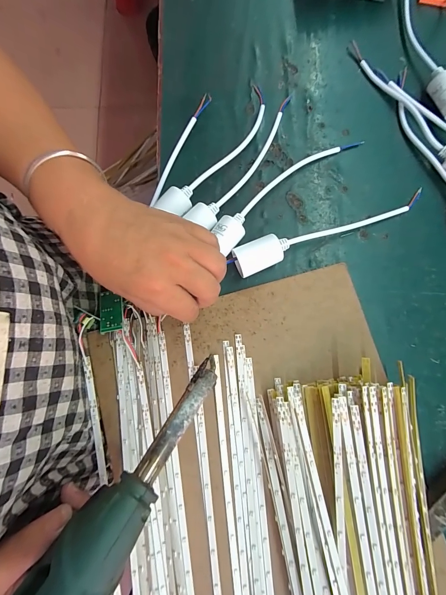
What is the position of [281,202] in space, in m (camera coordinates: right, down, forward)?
(0.062, -0.099, 0.295)

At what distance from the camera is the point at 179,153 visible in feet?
0.981

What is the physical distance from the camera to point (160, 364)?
0.264 metres

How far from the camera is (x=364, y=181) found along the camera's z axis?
29.7cm

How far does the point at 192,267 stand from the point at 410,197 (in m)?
0.246

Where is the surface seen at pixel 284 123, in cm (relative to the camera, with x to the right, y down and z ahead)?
(6.7, -18.9, 30.7)

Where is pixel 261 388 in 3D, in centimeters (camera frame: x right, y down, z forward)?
(3.6, 8.4, 26.3)

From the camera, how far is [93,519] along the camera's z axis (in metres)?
0.156

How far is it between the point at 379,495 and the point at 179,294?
21.4cm

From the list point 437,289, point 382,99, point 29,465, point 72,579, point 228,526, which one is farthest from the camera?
point 382,99

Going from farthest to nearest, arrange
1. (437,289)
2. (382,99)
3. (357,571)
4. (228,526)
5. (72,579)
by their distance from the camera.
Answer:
1. (382,99)
2. (437,289)
3. (228,526)
4. (357,571)
5. (72,579)

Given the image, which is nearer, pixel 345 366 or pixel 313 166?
pixel 345 366

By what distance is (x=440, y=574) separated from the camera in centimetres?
23.5

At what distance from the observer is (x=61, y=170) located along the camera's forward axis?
0.204 meters

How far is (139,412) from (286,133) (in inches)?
12.55

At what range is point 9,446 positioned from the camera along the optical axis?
0.545ft

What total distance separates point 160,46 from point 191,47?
0.117 feet

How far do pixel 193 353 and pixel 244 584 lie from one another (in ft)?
0.637

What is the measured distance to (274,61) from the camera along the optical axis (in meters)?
0.321

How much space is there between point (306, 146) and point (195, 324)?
0.223m

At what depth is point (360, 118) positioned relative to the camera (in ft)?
1.010

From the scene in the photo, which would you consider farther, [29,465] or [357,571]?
[357,571]

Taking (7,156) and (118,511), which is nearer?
(118,511)
